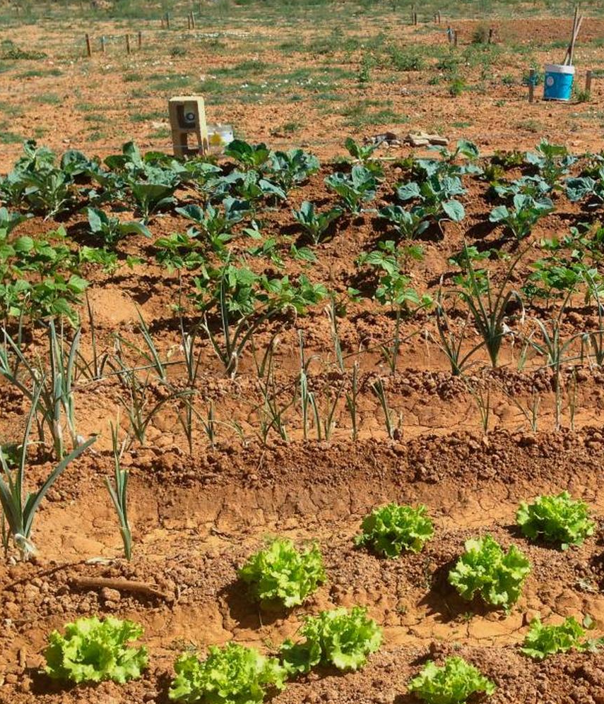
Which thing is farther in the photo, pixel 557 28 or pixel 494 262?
pixel 557 28

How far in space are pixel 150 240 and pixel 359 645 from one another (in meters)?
4.70

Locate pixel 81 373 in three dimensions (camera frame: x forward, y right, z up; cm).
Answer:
(593, -130, -13)

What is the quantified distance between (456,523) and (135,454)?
1585 millimetres

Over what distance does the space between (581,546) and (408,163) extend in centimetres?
484

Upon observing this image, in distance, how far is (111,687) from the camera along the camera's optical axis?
12.1 feet

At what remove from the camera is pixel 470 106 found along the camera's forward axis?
13718 mm

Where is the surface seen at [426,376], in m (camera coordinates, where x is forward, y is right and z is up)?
(5.73, 0.71, -0.14)

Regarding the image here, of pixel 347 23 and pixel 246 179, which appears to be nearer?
pixel 246 179

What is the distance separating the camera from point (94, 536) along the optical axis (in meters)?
4.60

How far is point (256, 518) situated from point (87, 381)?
1527mm

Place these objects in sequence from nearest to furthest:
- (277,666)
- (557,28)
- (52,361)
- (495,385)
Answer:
(277,666) < (52,361) < (495,385) < (557,28)

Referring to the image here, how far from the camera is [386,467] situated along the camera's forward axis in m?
4.84

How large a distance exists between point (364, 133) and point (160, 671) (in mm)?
9092

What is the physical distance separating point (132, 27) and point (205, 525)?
2023 centimetres

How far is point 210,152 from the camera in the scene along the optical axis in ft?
32.1

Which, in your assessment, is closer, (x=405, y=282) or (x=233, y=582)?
(x=233, y=582)

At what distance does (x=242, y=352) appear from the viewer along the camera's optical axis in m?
6.25

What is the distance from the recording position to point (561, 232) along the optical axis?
7.90 meters

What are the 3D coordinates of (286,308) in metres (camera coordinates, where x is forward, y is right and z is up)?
(6.71, -0.10, 0.29)

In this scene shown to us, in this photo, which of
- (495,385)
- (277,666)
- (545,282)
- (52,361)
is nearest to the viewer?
(277,666)

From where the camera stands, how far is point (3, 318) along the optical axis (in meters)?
6.32

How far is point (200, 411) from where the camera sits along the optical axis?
558cm
